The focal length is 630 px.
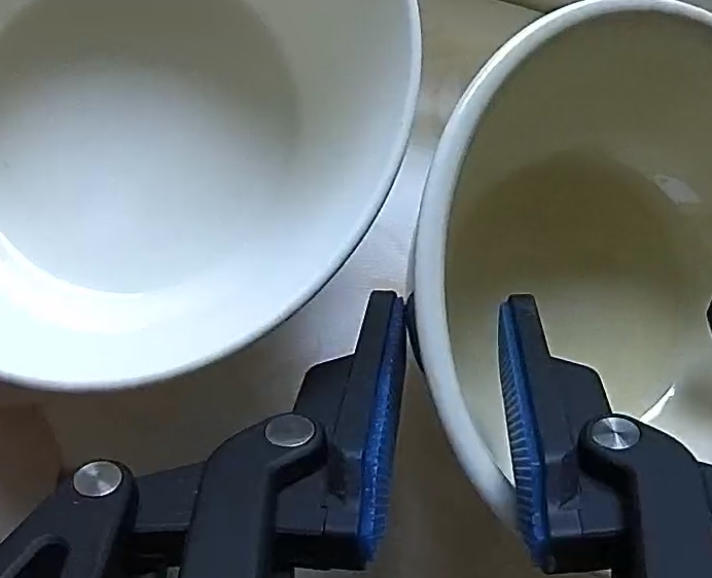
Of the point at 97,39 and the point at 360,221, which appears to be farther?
the point at 97,39

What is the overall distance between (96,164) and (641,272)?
0.422 feet

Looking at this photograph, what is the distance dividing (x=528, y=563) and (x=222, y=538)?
104 mm

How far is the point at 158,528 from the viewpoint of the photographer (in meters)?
0.07

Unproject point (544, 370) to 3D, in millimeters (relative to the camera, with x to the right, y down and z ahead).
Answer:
(28, 13, 93)

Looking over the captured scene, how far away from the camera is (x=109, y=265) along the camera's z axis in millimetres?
127

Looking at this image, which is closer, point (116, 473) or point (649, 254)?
point (116, 473)

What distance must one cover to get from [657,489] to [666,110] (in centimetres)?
9.1

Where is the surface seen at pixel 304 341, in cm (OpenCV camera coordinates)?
(-1.1, 1.2, 13.8)

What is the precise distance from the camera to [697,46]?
0.11m

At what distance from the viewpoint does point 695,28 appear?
0.10 m

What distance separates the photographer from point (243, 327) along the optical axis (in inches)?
3.49

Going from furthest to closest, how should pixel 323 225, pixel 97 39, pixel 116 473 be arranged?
pixel 97 39, pixel 323 225, pixel 116 473

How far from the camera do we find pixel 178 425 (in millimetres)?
131

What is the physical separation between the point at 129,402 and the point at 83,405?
0.034 ft

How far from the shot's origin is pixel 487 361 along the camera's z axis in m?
0.13

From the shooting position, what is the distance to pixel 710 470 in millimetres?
72

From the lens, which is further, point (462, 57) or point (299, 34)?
point (462, 57)

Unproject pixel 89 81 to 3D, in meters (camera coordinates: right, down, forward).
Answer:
(-0.061, -0.043, 0.128)

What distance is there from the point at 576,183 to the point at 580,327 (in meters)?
0.03

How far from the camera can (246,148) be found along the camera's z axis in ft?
0.43

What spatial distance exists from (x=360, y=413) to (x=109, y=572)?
41mm

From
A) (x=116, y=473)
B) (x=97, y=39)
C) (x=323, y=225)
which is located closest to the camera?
(x=116, y=473)
